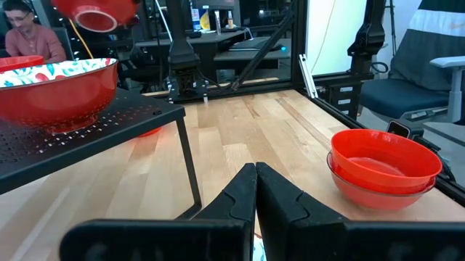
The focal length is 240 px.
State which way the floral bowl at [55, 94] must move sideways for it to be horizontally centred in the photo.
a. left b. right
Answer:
b. right
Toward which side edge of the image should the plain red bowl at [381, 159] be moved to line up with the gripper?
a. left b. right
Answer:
a. left
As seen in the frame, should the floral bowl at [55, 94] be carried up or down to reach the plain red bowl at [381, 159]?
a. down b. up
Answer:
a. down
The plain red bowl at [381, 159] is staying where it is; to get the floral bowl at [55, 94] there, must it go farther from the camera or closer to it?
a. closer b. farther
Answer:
b. farther
